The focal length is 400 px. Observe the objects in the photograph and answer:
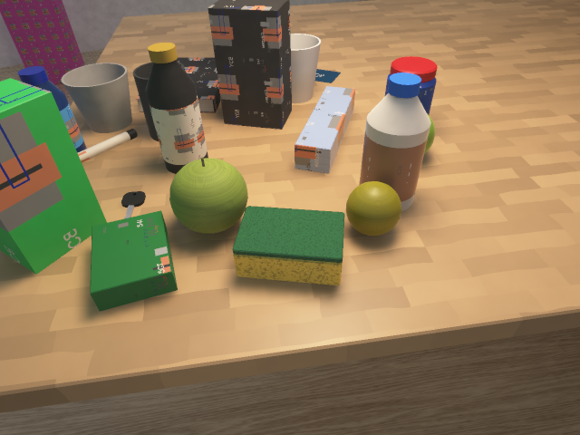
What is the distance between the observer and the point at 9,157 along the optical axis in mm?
341

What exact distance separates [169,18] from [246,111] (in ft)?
2.173

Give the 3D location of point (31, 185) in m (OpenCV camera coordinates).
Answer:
(-0.235, -0.029, 0.365)

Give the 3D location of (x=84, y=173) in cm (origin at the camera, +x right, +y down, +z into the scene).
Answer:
(-20.8, -4.4, 40.8)

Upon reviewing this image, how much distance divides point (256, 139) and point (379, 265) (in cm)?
28.6

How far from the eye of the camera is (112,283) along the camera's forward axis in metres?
0.354

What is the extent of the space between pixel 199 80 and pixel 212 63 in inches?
3.03

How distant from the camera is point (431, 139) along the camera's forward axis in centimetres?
50.4

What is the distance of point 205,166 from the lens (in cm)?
40.4

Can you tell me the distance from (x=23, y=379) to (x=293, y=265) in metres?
0.235

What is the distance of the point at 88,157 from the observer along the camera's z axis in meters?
0.552

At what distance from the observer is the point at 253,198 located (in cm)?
48.4

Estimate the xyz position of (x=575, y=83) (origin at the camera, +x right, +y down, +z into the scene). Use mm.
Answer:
(500, -234, 709)

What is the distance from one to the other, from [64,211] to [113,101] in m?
0.245

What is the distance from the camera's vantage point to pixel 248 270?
381 millimetres

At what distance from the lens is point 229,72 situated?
569 millimetres

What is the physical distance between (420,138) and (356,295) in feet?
0.553

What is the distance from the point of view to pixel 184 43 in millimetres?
921
